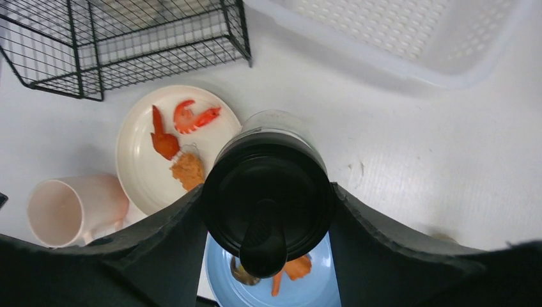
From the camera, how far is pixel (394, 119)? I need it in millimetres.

About 356 mm.

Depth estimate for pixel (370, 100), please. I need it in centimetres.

That's 36.1 cm.

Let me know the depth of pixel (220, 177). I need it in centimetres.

Looks like 12.3 cm.

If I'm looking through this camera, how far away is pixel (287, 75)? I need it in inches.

Roughly 15.0 in from the viewpoint.

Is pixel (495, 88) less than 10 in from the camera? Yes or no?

no

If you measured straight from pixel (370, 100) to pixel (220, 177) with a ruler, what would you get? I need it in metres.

The distance is about 0.295 m.

